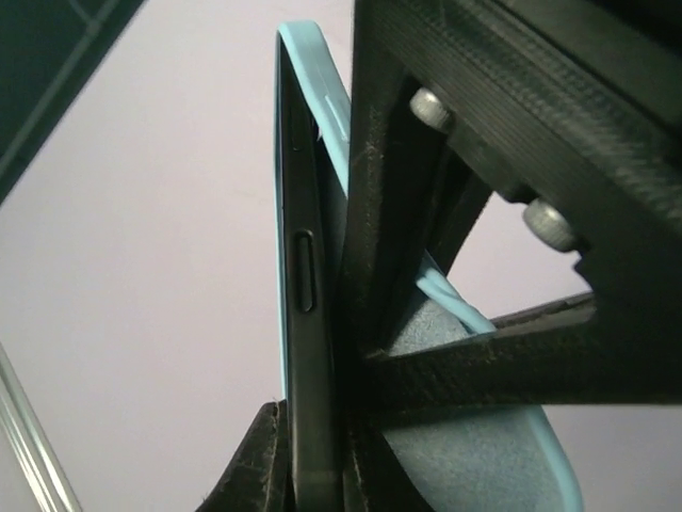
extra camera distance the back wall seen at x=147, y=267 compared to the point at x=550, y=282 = 15.1 cm
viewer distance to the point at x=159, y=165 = 53.4 cm
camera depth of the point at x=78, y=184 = 58.1 cm
